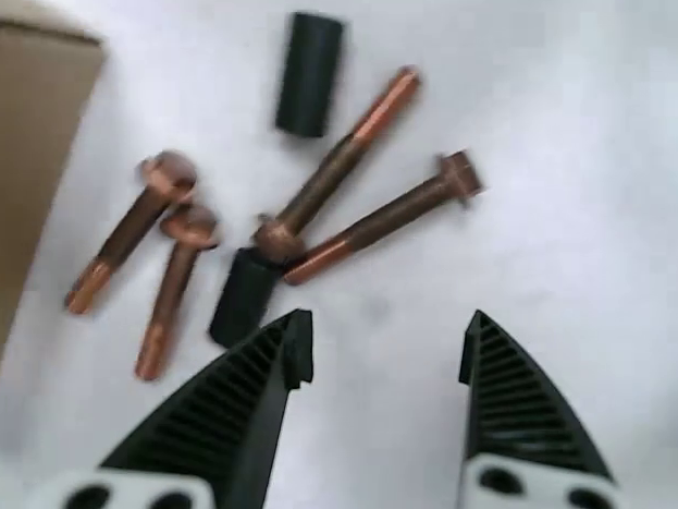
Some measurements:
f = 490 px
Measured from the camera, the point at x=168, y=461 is 8.1 cm away.
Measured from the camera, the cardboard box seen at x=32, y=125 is 14.7 cm away.
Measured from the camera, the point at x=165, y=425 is 8.9 cm away.
